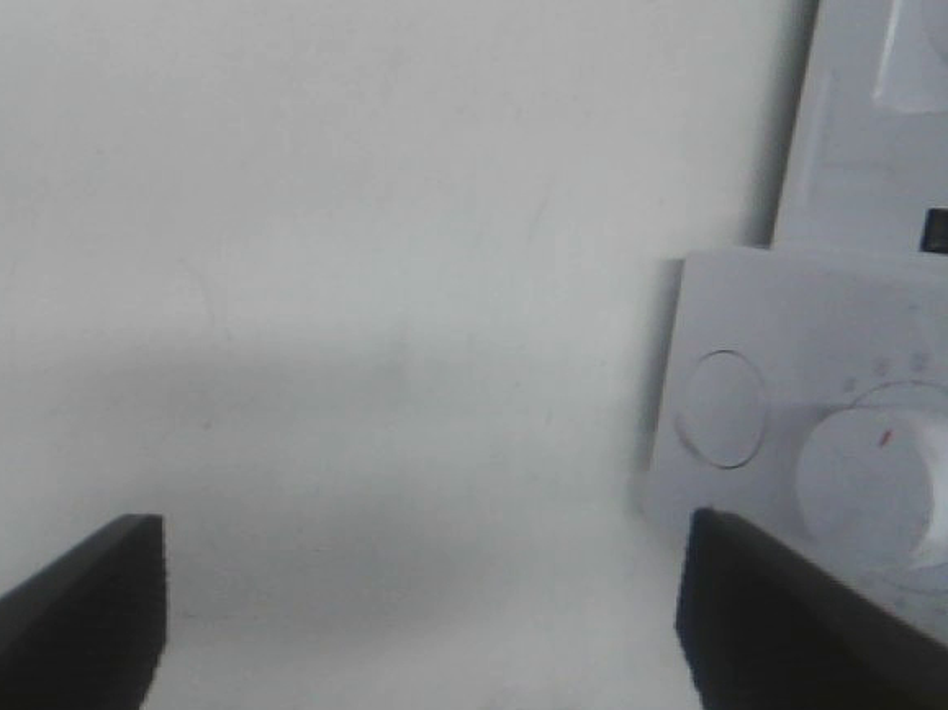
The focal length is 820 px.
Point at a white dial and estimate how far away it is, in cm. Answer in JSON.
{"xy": [881, 481], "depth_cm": 18.5}
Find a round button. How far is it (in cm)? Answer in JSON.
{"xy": [721, 408], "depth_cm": 25.4}
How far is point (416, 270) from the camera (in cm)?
25.1
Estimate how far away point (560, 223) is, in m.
0.266
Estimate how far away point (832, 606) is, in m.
0.090
